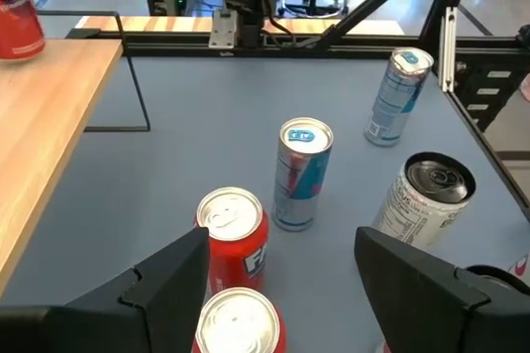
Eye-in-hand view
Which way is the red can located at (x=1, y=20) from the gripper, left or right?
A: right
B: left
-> B
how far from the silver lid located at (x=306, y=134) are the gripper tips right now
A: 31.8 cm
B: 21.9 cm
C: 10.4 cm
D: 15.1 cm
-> B
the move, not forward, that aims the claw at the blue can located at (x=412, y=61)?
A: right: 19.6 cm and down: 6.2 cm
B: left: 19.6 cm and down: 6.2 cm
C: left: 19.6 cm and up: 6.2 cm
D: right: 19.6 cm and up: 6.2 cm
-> D
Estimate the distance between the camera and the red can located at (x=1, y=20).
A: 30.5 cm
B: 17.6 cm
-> A
